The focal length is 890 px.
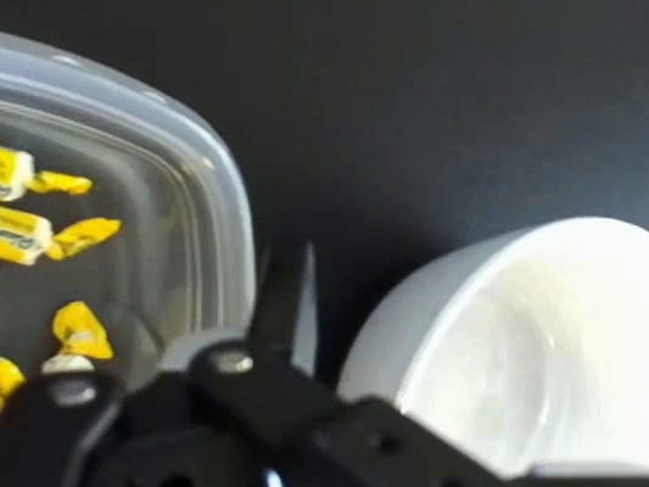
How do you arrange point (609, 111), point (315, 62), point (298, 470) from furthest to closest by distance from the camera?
point (609, 111), point (315, 62), point (298, 470)

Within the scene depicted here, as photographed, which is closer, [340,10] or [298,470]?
[298,470]

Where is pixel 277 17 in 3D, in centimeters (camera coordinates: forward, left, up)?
(31.2, 1.6, 7.9)

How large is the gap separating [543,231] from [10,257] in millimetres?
161

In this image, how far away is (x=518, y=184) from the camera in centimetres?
37.3

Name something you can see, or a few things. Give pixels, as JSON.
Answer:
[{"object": "clear lunch box", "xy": [146, 242]}]

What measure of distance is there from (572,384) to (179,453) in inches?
11.47

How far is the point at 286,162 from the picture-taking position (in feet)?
1.051

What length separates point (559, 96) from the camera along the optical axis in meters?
0.379

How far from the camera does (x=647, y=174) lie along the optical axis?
1.350ft

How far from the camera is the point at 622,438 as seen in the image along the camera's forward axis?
0.363 m

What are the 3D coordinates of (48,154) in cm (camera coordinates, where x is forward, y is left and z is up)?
(27.3, 8.2, 2.7)

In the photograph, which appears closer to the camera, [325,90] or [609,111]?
[325,90]

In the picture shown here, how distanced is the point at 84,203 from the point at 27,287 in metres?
0.030

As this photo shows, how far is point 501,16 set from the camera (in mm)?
359

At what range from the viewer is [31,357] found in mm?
283

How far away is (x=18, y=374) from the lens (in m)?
0.274

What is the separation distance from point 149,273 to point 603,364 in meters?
0.191
